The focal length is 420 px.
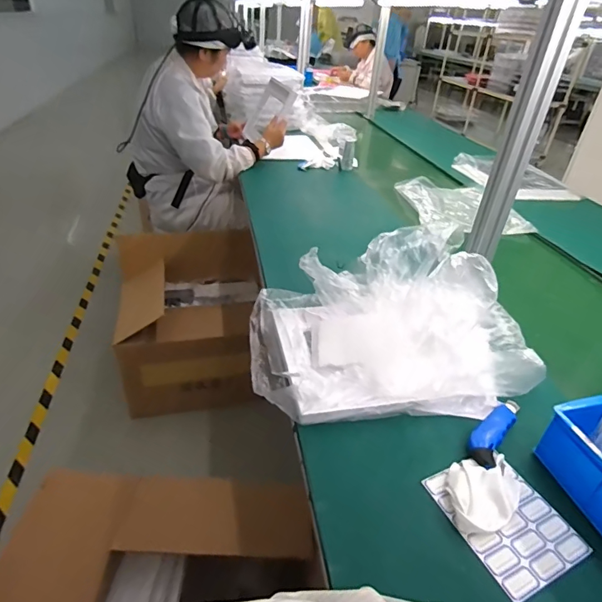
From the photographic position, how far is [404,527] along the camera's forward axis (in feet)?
1.654

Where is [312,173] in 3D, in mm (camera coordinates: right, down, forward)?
(45, -474, 1582)

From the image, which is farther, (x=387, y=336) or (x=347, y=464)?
(x=387, y=336)

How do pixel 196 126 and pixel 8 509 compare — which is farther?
pixel 196 126

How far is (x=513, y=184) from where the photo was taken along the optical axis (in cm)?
74.3

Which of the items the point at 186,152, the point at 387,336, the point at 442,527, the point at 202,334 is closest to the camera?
the point at 442,527

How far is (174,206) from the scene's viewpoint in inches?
68.38

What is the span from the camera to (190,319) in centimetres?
142.6

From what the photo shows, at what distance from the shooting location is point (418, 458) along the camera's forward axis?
576 millimetres

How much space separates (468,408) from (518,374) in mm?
88

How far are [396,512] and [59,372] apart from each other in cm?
163.9

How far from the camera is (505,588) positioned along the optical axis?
45.1 cm

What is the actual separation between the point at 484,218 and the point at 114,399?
1.284 metres

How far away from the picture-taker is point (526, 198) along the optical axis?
1414mm

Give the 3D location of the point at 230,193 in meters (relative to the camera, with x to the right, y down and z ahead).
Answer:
(-0.290, -0.443, 1.747)

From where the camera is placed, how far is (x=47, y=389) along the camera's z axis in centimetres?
162.2

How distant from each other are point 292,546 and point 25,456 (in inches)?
43.29

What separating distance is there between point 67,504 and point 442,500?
0.769m

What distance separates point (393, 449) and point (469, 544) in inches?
5.59

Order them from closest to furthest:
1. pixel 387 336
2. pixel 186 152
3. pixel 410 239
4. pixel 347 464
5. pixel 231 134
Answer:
pixel 347 464 → pixel 387 336 → pixel 410 239 → pixel 186 152 → pixel 231 134

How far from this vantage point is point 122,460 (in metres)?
1.486

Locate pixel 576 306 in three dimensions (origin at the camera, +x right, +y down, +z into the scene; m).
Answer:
(0.679, 0.013, 1.048)

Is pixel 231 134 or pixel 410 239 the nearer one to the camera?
pixel 410 239
